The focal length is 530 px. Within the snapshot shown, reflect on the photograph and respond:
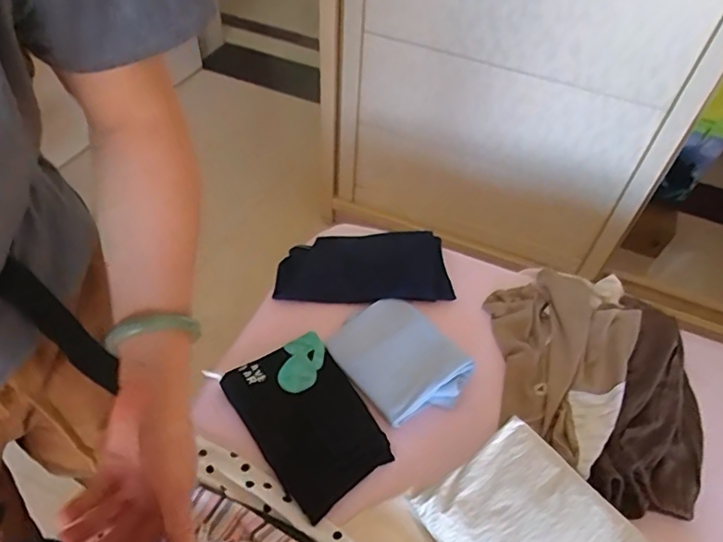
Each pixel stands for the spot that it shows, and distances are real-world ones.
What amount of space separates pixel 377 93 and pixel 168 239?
104.0 cm

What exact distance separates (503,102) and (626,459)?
82.5cm

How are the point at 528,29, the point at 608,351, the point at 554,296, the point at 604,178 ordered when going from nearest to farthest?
the point at 608,351
the point at 554,296
the point at 528,29
the point at 604,178

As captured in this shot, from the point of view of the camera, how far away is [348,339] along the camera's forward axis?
87.1 cm

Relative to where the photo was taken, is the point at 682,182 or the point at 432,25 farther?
the point at 682,182

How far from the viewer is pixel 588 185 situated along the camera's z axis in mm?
1265

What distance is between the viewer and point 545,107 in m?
1.185

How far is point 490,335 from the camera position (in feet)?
2.994

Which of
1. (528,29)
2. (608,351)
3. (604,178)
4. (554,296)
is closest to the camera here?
(608,351)

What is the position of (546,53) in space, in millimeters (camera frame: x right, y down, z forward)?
(376, -443, 1083)

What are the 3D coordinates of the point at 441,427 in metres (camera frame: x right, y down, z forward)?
(0.120, 0.236, 0.803)

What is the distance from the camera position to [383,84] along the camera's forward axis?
1.308m

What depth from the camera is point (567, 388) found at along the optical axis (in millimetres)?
829

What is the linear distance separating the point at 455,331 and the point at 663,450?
346 millimetres

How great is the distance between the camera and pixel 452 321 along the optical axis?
929 mm

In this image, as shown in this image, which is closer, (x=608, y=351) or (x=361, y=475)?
(x=361, y=475)

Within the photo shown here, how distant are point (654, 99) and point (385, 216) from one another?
0.777 m

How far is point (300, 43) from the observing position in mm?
1952

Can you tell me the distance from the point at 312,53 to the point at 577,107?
3.600 feet

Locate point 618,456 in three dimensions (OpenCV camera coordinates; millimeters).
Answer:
(358, 258, 742)

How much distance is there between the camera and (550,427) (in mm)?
788

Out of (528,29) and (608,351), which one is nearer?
(608,351)

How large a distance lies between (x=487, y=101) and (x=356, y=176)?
439 mm
